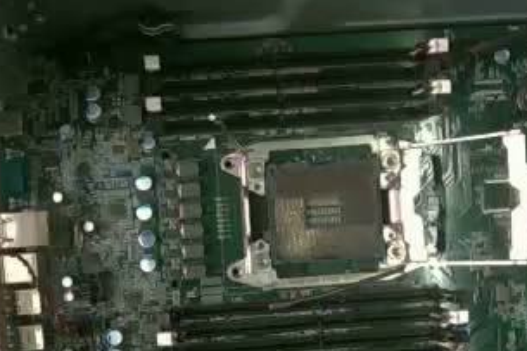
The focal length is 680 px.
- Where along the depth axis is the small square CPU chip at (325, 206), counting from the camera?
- 354 mm
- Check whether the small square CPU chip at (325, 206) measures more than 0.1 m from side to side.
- no
